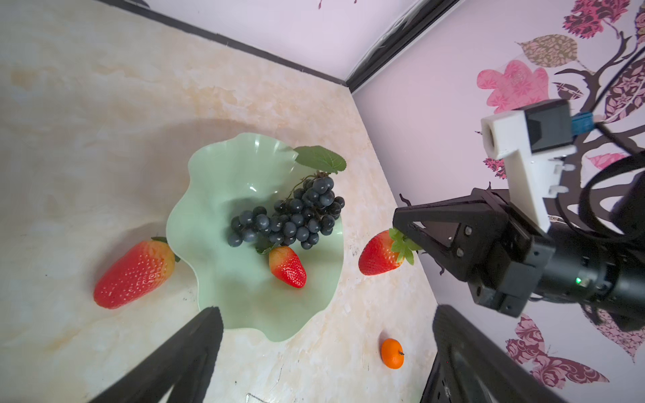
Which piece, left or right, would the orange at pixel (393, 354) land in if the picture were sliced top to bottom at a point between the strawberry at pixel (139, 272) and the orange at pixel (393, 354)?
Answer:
right
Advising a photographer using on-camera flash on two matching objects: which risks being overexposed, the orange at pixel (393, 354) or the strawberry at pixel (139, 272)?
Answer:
the strawberry
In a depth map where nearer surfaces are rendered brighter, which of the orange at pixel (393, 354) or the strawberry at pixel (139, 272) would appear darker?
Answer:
the orange
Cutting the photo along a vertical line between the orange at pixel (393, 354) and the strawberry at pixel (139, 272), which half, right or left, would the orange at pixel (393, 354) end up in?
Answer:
right
